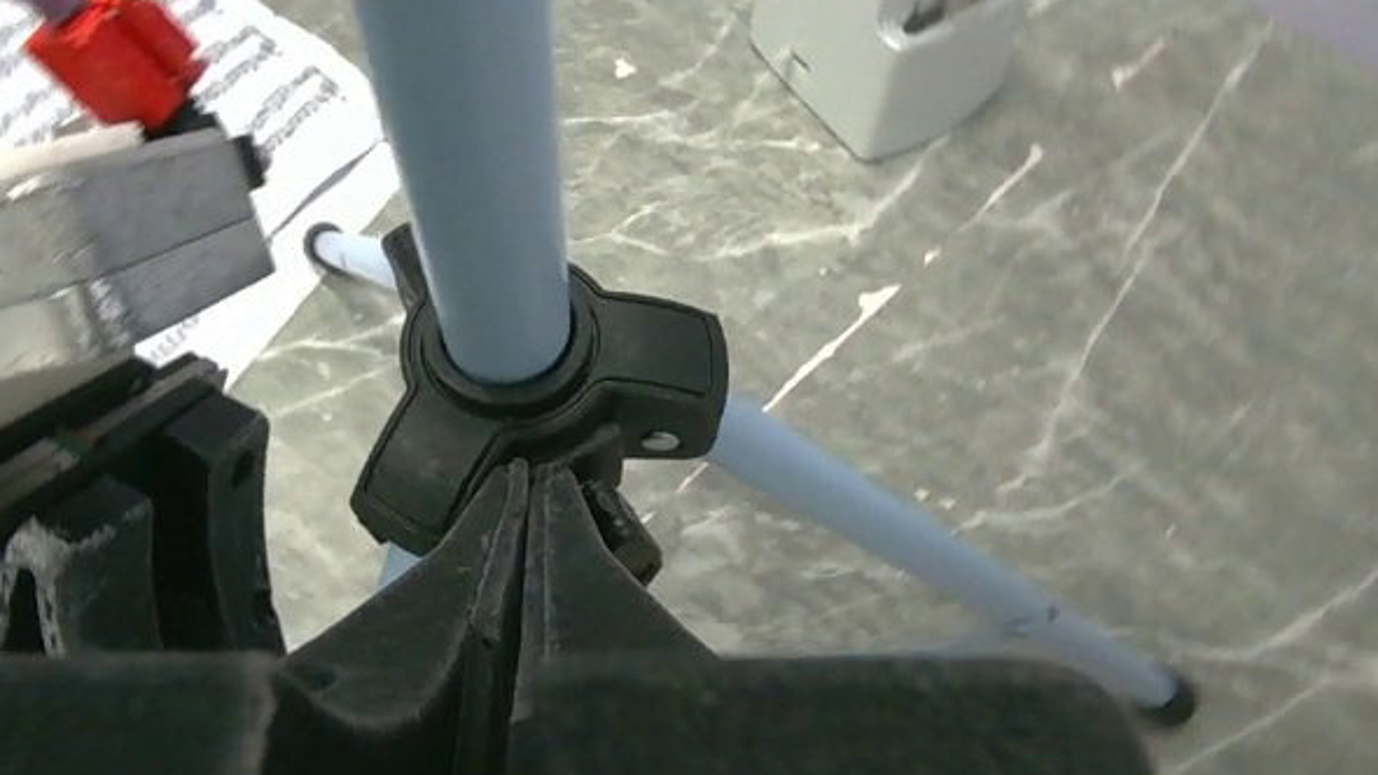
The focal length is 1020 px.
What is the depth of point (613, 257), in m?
0.468
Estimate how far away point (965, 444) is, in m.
0.419
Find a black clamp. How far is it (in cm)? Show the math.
Position in the image: (627, 398)
Edge pixels: (408, 390), (719, 427)
Span in the image = √((719 - 408)² + (427 - 390)²) = 313 px
Real span ≈ 5.1 cm
Depth = focal length · real span / span in the image = 1020 · 5.1 / 313 = 16.6 cm
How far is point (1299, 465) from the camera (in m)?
0.411
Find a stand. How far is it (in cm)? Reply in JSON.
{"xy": [566, 374], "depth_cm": 15.9}
